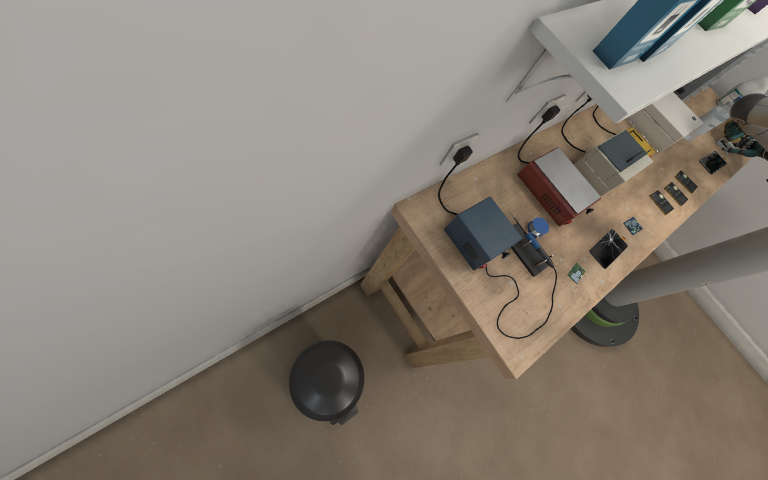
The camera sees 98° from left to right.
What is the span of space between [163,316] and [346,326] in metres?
0.943

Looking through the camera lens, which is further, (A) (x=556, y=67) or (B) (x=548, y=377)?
(B) (x=548, y=377)

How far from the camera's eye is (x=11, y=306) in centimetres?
39.4

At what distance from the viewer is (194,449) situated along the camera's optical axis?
1.243 metres

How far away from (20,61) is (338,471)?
151.9 centimetres

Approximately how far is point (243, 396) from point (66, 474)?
0.578 m

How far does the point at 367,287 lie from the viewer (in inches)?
61.48

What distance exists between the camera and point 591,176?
110.5cm

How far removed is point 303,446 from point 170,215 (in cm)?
124.7

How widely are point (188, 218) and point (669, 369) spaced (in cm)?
248.7

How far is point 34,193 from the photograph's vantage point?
0.946 feet

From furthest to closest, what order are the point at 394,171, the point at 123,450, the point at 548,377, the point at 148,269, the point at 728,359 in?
the point at 728,359 → the point at 548,377 → the point at 123,450 → the point at 394,171 → the point at 148,269

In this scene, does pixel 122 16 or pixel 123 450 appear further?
pixel 123 450

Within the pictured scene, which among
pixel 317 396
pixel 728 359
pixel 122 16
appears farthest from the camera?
pixel 728 359

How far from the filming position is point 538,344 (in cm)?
86.3

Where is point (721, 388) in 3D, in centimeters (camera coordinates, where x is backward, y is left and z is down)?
(-192.9, -194.5, 85.6)

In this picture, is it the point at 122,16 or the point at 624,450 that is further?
the point at 624,450

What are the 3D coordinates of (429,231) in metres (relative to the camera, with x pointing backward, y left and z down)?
(-0.914, -0.124, -0.023)

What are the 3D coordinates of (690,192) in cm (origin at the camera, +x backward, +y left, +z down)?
(-125.7, -115.1, -17.8)

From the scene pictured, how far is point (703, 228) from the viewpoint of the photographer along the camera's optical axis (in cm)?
195.3

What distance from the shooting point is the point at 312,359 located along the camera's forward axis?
110.8cm

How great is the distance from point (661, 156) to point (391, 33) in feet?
4.683

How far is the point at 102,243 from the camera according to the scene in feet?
1.283
